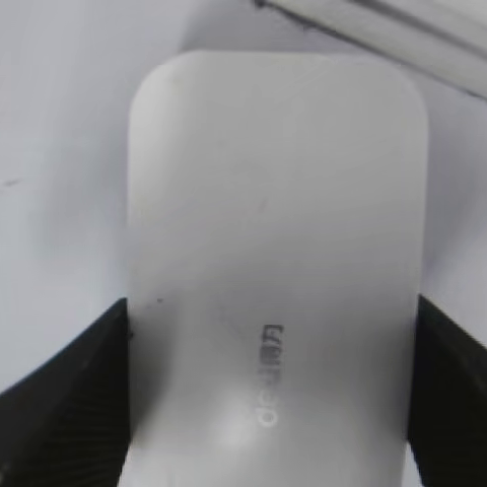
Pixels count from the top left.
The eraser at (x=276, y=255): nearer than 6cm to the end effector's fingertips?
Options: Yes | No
Yes
